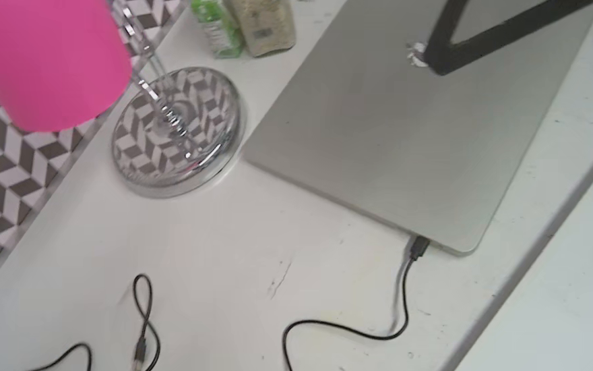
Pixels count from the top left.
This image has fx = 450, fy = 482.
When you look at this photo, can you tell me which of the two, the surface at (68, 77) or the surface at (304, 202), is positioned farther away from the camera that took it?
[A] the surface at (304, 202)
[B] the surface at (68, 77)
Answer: A
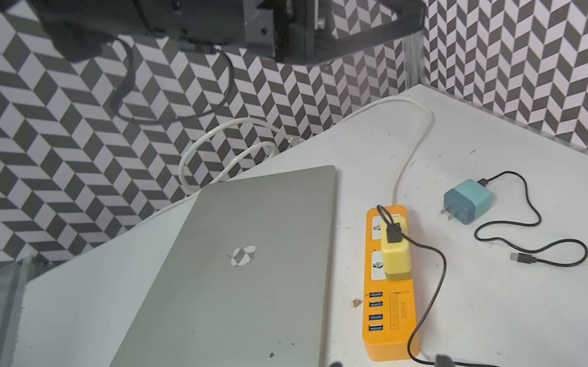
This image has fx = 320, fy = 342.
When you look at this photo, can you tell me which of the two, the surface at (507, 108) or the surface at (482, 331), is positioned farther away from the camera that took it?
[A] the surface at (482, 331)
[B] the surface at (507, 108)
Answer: B
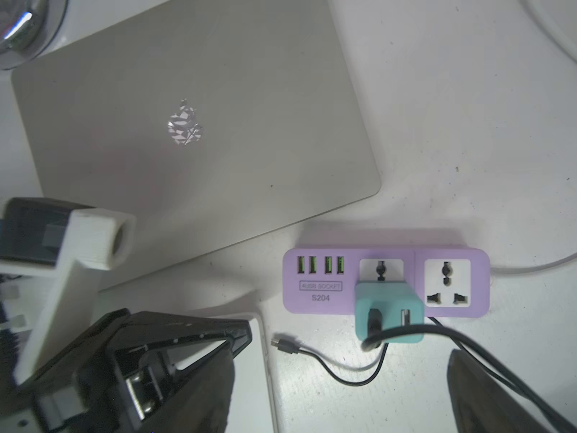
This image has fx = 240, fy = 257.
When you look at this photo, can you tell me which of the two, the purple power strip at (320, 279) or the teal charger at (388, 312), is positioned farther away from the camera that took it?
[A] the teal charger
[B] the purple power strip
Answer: B
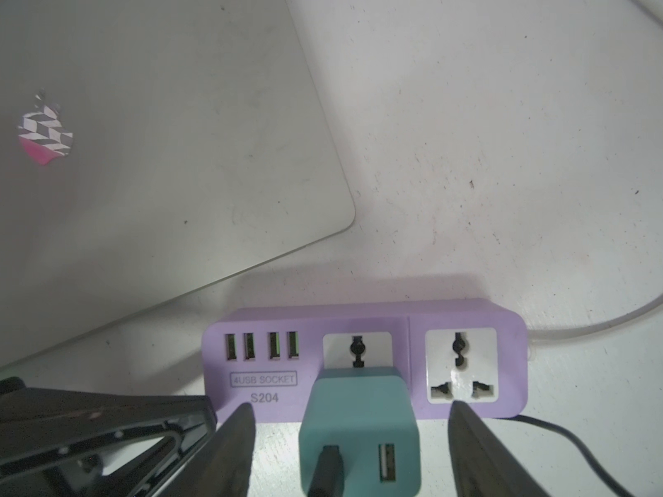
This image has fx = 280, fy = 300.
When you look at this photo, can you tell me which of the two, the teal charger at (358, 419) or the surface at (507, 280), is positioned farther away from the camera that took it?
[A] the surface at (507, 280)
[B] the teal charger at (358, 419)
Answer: A
